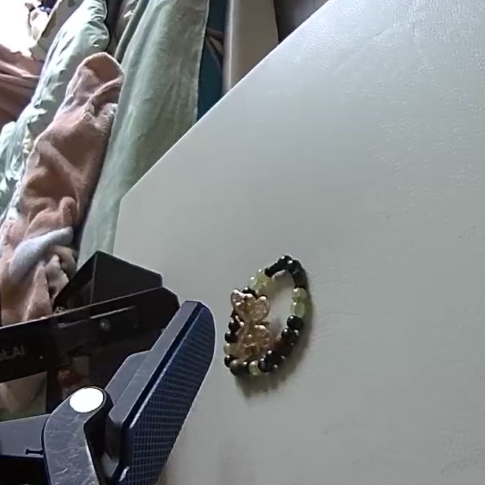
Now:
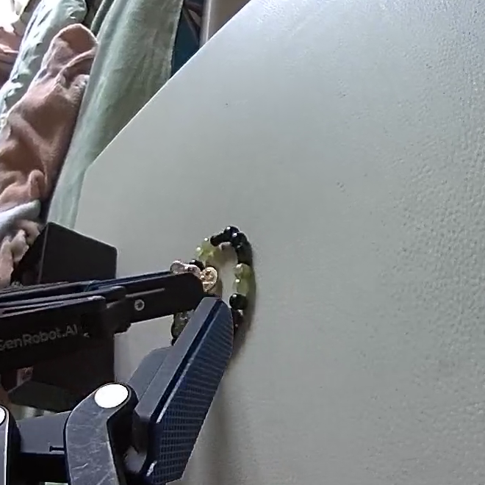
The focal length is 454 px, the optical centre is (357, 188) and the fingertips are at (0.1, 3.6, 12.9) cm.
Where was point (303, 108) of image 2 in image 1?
[350, 145]
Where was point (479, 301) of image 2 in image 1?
out of view
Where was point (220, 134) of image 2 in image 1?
[267, 167]
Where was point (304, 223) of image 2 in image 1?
[356, 251]
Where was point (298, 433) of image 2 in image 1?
[354, 436]
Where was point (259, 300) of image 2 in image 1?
[316, 321]
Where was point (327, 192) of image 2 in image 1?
[376, 222]
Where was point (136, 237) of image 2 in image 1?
[183, 264]
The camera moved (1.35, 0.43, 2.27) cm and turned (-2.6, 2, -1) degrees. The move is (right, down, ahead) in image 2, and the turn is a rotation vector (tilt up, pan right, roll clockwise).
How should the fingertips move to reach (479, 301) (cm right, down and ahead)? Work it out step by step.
In image 1: out of view, so can't triangulate
Depth by eye ≈ 12.7 cm
Right of the camera ≈ 3.6 cm
Down from the camera ≈ 3.3 cm
From the fingertips = (right, down, depth) - fingertips = (3.6, 3.3, 12.7) - (0.1, 3.6, 12.9) = (3.5, -0.3, -0.2) cm
Between the fingers? maybe
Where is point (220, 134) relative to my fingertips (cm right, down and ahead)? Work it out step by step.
In image 1: (267, 167)
Lens distortion: too large to triangulate
Depth by eye ≈ 26.1 cm
Right of the camera ≈ -8.2 cm
Down from the camera ≈ -3.3 cm
From the fingertips = (right, down, depth) - fingertips = (-8.2, -3.3, 26.1) - (0.1, 3.6, 12.9) = (-8.3, -6.9, 13.2) cm
Between the fingers? no
